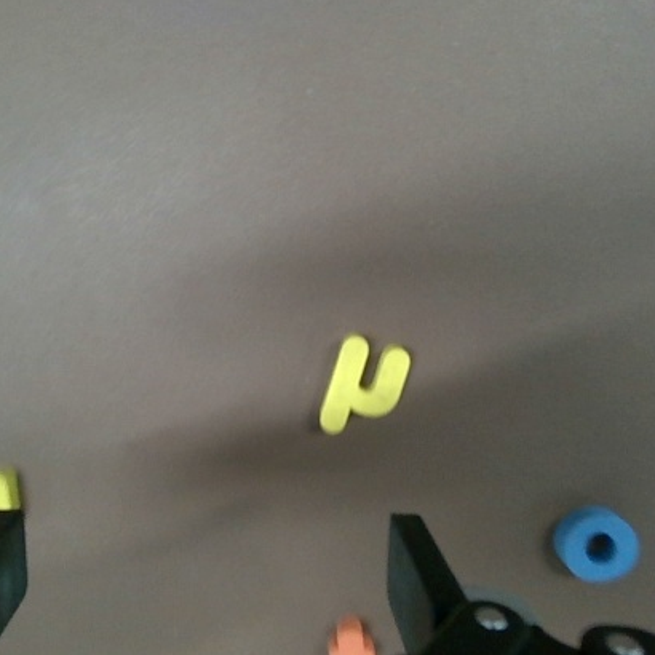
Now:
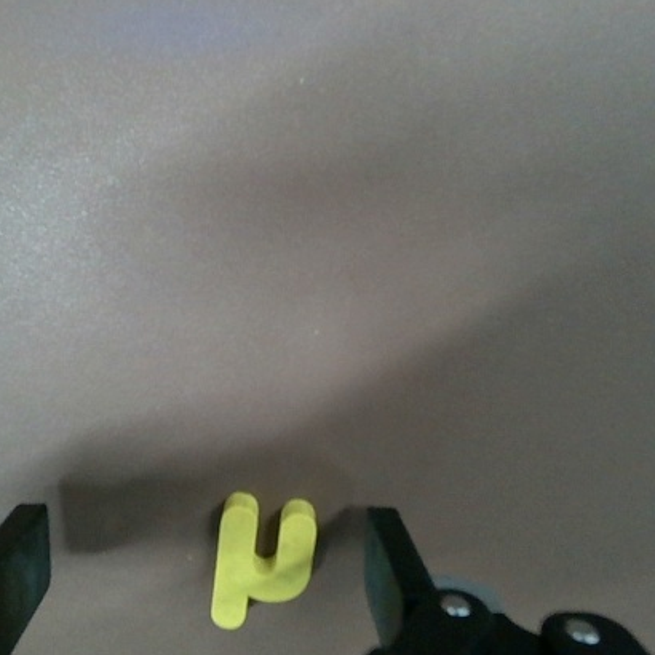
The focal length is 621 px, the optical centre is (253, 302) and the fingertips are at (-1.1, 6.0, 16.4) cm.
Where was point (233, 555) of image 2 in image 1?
[345, 374]
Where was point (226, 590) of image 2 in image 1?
[334, 400]
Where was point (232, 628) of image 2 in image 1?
[335, 433]
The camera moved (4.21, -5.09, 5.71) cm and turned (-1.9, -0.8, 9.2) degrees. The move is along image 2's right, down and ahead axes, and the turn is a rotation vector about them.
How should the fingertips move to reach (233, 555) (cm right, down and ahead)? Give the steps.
Match in image 1: (345, 374)
Lens distortion: small
Corrected for the turn = (345, 374) rotated by (1.9, 0.8, -9.2) degrees = (362, 337)
Disparity in y = 337 - 555 = -218 px
Pixels from centre = 337 - 302 = 35 px
Depth = (focal length · move down - pixels from centre · move ahead) / disparity = (621 · (-5.09) - 35 · 5.71) / (-218) = (-3160.89 - 199.85) / (-218) = -3360.74 / (-218) = 15.4 cm
Right of the camera = (x - centre x) · depth / focal length = (233 - 253) · 15.4 / 621 = -0.5 cm
Down from the camera = (y - centre y) · depth / focal length = (555 - 302) · 15.4 / 621 = 6.3 cm
From the fingertips = (right, down, depth) - fingertips = (-0.5, 6.3, 15.4) - (-1.1, 6.0, 16.4) = (0.6, 0.3, -1.0) cm
Would closing now pinch that exact spot? yes
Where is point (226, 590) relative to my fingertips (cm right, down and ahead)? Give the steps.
Match in image 1: (334, 400)
Lens distortion: small
Corrected for the turn = (334, 400) rotated by (1.9, 0.8, -9.2) degrees = (355, 364)
Disparity in y = 364 - 590 = -226 px
Pixels from centre = 364 - 302 = 62 px
Depth = (focal length · move down - pixels from centre · move ahead) / disparity = (621 · (-5.09) - 62 · 5.71) / (-226) = (-3160.89 - 354.02) / (-226) = -3514.91 / (-226) = 15.6 cm
Right of the camera = (x - centre x) · depth / focal length = (226 - 253) · 15.6 / 621 = -0.7 cm
Down from the camera = (y - centre y) · depth / focal length = (590 - 302) · 15.6 / 621 = 7.2 cm
From the fingertips = (right, down, depth) - fingertips = (-0.7, 7.2, 15.6) - (-1.1, 6.0, 16.4) = (0.4, 1.2, -0.8) cm
Would closing now pinch that exact spot? maybe
